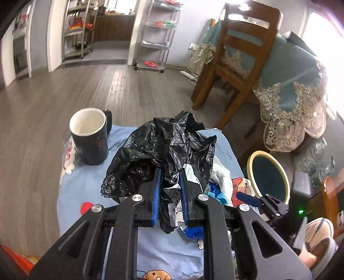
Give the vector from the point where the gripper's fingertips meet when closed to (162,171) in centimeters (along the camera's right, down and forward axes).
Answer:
(-0.7, -1.0, -2.4)

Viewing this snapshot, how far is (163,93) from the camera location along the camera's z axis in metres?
1.060

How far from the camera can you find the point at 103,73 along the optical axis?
1.116 m

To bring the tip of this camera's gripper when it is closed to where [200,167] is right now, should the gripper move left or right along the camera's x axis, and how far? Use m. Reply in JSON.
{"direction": "right", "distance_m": 0.034}

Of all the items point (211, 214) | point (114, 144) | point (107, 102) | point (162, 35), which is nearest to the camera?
point (211, 214)

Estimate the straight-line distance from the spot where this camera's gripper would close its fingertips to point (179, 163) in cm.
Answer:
2.9

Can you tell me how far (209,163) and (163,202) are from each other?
2.94 inches

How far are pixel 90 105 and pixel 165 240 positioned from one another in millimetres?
881

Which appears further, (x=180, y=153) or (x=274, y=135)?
(x=274, y=135)

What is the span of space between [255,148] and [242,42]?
561 mm

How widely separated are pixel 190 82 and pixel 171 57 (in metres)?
0.451

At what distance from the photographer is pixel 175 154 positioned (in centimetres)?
11.0

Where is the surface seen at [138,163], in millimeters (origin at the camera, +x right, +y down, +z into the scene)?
(-29, 21, 117)

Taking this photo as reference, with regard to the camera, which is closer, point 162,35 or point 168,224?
point 168,224

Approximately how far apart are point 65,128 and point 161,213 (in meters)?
0.784

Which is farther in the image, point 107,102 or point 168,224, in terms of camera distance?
point 107,102

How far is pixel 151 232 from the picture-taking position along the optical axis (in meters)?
0.221

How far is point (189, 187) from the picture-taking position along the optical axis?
88mm

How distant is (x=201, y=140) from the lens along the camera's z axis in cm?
15.8

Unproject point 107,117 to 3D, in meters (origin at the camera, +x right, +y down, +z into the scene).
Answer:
(-0.155, -0.057, 0.297)

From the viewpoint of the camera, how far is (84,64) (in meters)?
1.224

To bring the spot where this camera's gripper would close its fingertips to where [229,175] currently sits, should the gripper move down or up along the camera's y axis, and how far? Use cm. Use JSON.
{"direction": "down", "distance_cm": 4.6}

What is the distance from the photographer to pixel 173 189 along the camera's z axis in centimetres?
10.4

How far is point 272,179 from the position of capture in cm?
44.7

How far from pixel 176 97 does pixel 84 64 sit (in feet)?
4.363

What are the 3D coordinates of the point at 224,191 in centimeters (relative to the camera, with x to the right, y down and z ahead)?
(11.6, 10.9, 25.5)

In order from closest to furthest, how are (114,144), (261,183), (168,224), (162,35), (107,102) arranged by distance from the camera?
(168,224), (114,144), (261,183), (107,102), (162,35)
